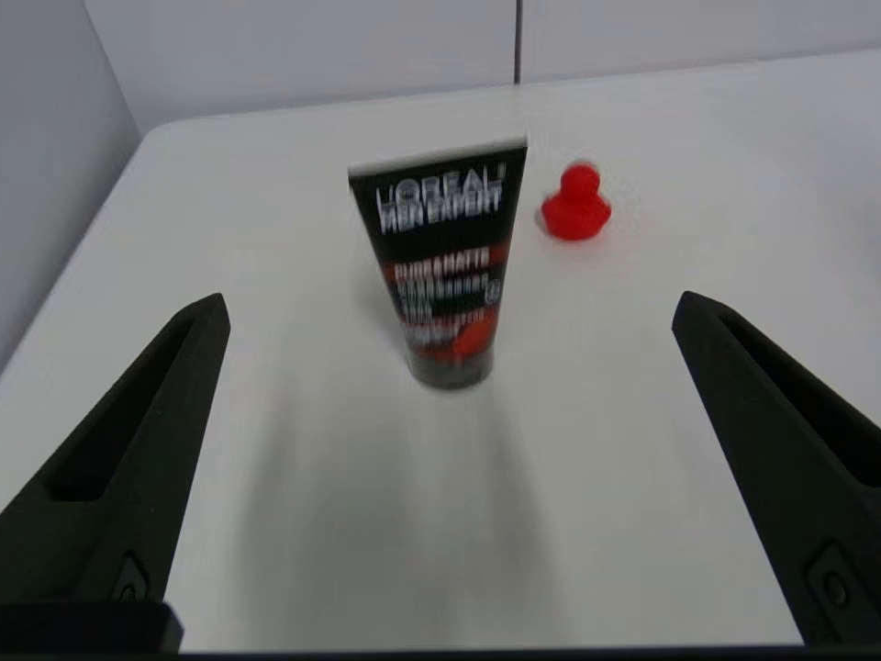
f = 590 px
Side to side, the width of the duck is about 4 centimetres.
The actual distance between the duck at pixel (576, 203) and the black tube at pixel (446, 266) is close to 17 centimetres.
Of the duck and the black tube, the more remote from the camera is the duck.
